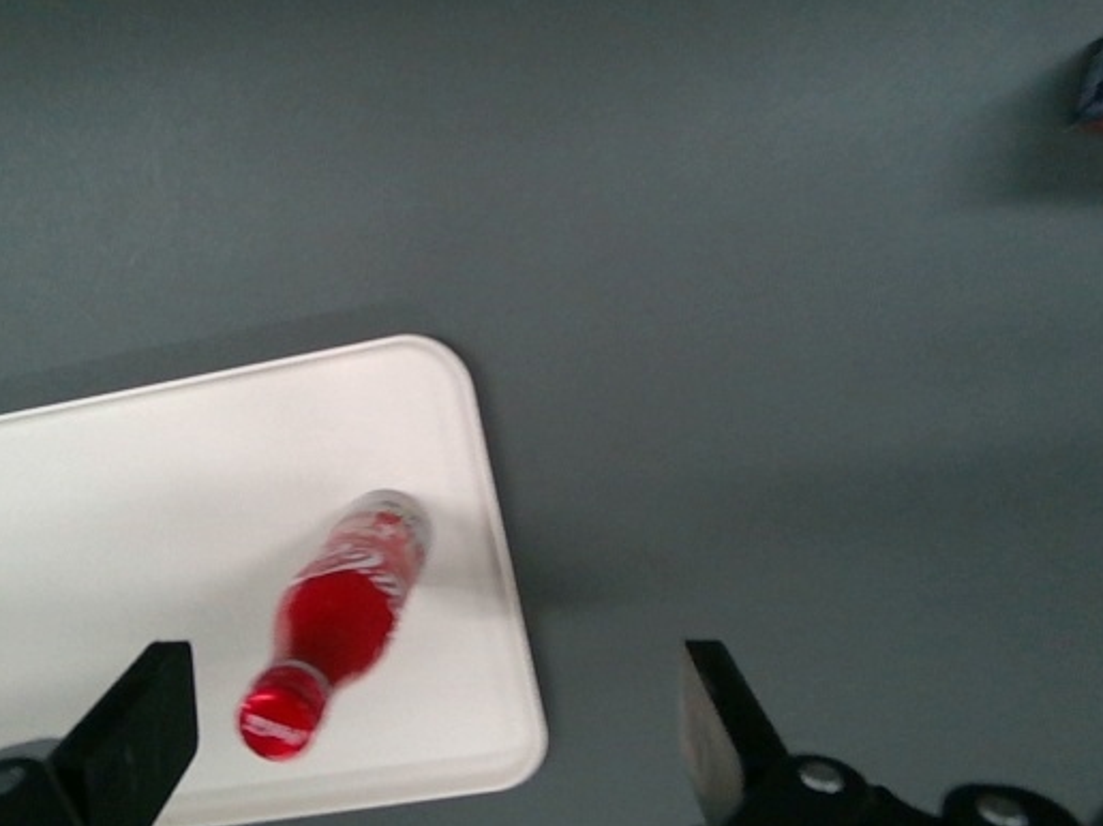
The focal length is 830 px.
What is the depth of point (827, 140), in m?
0.41
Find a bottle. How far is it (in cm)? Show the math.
Position in the image: (339, 617)
Endpoints: (282, 603), (385, 649)
Span in the image = sqrt((385 - 282)^2 + (649 - 603)^2) = 113 px
Physical span: about 4.6 cm
Depth = focal length * physical span / span in the image = 830 * 4.6 / 113 = 33.8 cm
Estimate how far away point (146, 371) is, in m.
0.45
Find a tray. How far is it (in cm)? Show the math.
Position in the image: (67, 525)
Endpoints: (145, 388), (232, 825)
Span in the image = sqrt((232 - 145)^2 + (825 - 388)^2) = 446 px
Physical span: about 26.6 cm
Depth = focal length * physical span / span in the image = 830 * 26.6 / 446 = 49.5 cm
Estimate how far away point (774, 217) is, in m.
0.42
